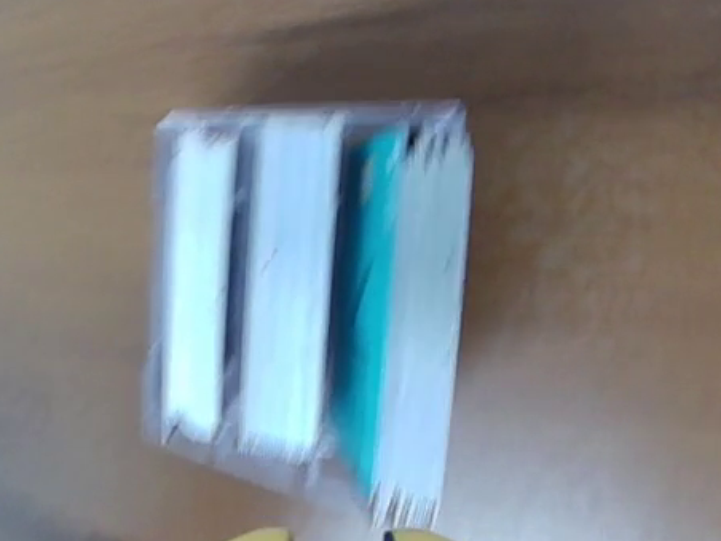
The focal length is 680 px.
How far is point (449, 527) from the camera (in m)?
0.218
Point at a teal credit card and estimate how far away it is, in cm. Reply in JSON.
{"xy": [370, 169], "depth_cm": 16.2}
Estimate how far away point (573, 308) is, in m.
0.208
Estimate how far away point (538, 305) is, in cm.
21.2
